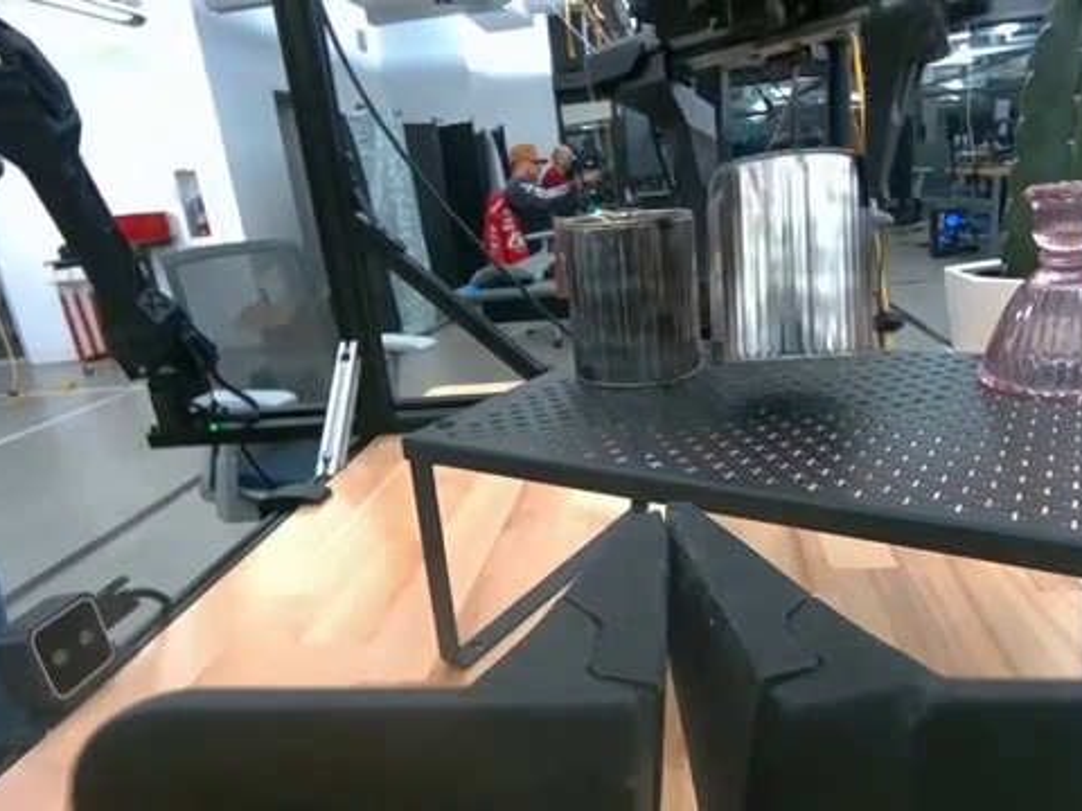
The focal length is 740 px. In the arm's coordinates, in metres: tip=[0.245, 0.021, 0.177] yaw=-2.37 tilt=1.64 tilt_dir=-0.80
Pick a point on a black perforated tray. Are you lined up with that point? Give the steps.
Black perforated tray: at (859, 447)
Spot straight below the gripper: below the image
Offset right in the image ≈ 0.091 m
Offset up in the image ≈ 0.179 m
Image right, in the arm's axes = (cos(yaw), sin(yaw)) = (cos(-2.37), sin(-2.37)) = (-0.717, -0.697)
Image up, in the arm's axes = (-sin(yaw), cos(yaw)) = (0.697, -0.717)
Move = offset right * image right + offset up * image up = 0.091 * (-0.717, -0.697) + 0.179 * (0.697, -0.717) = (0.060, -0.192) m
Target = tip + move = (0.245, 0.021) + (0.060, -0.192) = (0.305, -0.171) m
Length of the move = sqrt(0.060^2 + (-0.192)^2) = 0.201 m
Lined up (within 0.02 m)? 0.201 >= 0.02, so no
